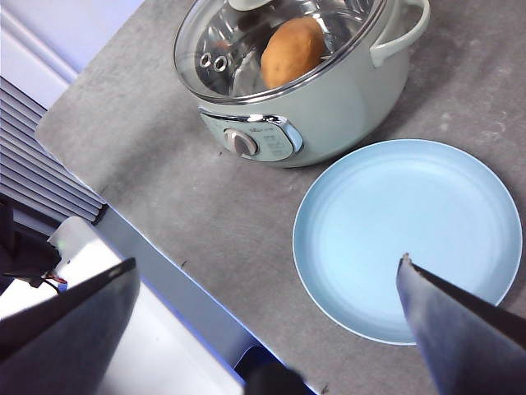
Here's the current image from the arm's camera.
Question: Robot: what's my move to the potato at (292, 51) in my own frame, on all axes (inches)?
Answer: Right by 1.0 in, up by 2.9 in, forward by 12.4 in

Question: Give the straight-line distance between the plate at (411, 239) and the tool tip. (Unit: inches)
Answer: 10.3 in

